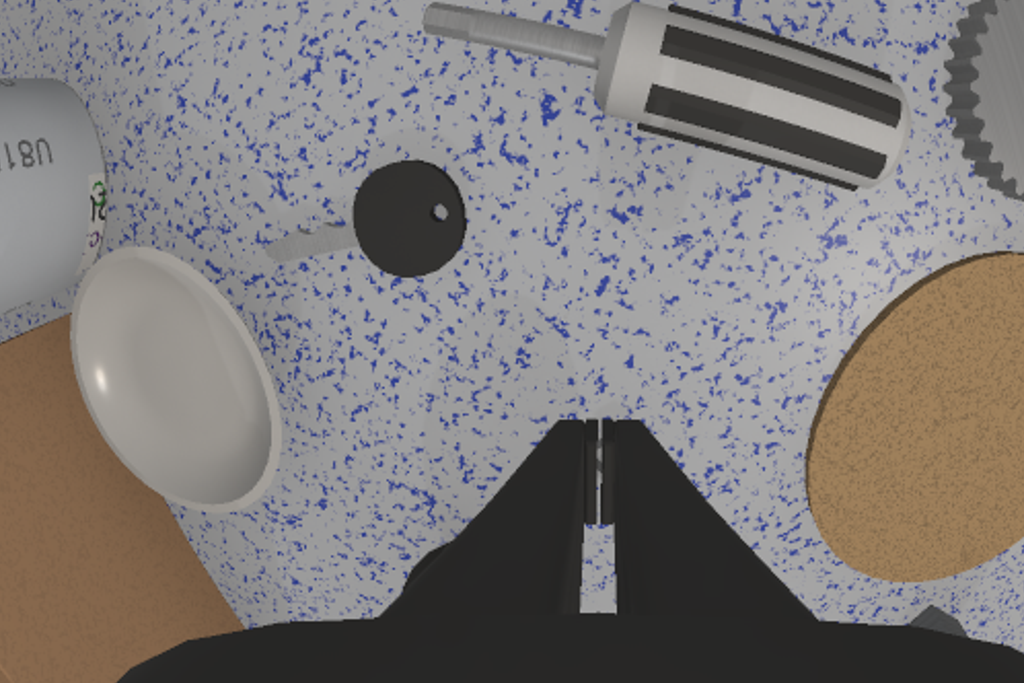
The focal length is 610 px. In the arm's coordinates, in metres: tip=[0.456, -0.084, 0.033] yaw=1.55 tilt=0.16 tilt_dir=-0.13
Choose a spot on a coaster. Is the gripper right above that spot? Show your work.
Coaster: pixel (959, 418)
Spot straight below the gripper: (601, 403)
Error right in the image ≈ 0.096 m
Error up in the image ≈ -0.006 m
Image right, in the arm's axes = (cos(yaw), sin(yaw)) = (cos(1.55), sin(1.55)) = (0.021, 1.000)
Image up, in the arm's axes = (-sin(yaw), cos(yaw)) = (-1.000, 0.021)
Move = error right × image right + error up × image up = 0.096 × (0.021, 1.000) + (-0.006) × (-1.000, 0.021) = (0.008, 0.096) m
Goal = tip + move = (0.456, -0.084) + (0.008, 0.096) = (0.464, 0.012) m
Distance to move = √(0.008² + 0.096²) = 0.096 m
Lined up (within 0.02 m)? 0.096 ≥ 0.02, so no
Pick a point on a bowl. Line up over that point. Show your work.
Bowl: pixel (175, 381)
Spot straight below the gripper: (601, 403)
Error right in the image ≈ -0.122 m
Error up in the image ≈ -0.001 m
Image right, in the arm's axes = (cos(yaw), sin(yaw)) = (cos(1.55), sin(1.55)) = (0.021, 1.000)
Image up, in the arm's axes = (-sin(yaw), cos(yaw)) = (-1.000, 0.021)
Move = error right × image right + error up × image up = -0.122 × (0.021, 1.000) + (-0.001) × (-1.000, 0.021) = (-0.002, -0.122) m
Goal = tip + move = (0.456, -0.084) + (-0.002, -0.122) = (0.454, -0.206) m
Distance to move = √((-0.002)² + (-0.122)²) = 0.122 m
Lined up to begin with (within 0.02 m)? 0.122 ≥ 0.02, so no
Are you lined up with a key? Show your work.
Key: pixel (391, 223)
Spot straight below the gripper: (601, 403)
Error right in the image ≈ -0.047 m
Error up in the image ≈ 0.044 m
Image right, in the arm's axes = (cos(yaw), sin(yaw)) = (cos(1.55), sin(1.55)) = (0.021, 1.000)
Image up, in the arm's axes = (-sin(yaw), cos(yaw)) = (-1.000, 0.021)
Move = error right × image right + error up × image up = -0.047 × (0.021, 1.000) + 0.044 × (-1.000, 0.021) = (-0.045, -0.046) m
Goal = tip + move = (0.456, -0.084) + (-0.045, -0.046) = (0.411, -0.130) m
Distance to move = √((-0.045)² + (-0.046)²) = 0.064 m
Lined up (within 0.02 m)? 0.064 ≥ 0.02, so no
